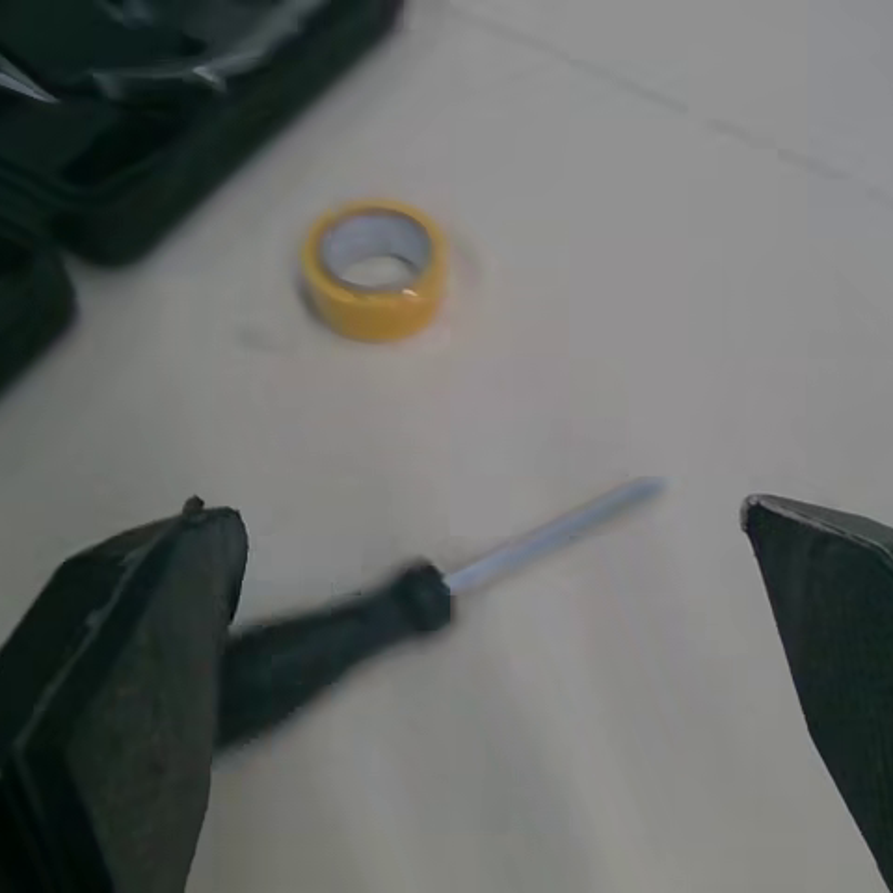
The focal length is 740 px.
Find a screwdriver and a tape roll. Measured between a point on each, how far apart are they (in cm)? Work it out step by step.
Screwdriver: pixel (283, 661), depth ≈ 17.5 cm
Tape roll: pixel (358, 233), depth ≈ 25.4 cm
Difference across the image ≈ 12.6 cm
Depth difference = 25.4 - 17.5 = 7.9 cm
Straight-line distance = sqrt(difference across the image^2 + depth difference^2) = sqrt(12.6^2 + 7.9^2) = 14.9 cm
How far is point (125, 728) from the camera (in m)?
0.061
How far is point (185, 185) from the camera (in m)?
0.252
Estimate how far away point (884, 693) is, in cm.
6.9
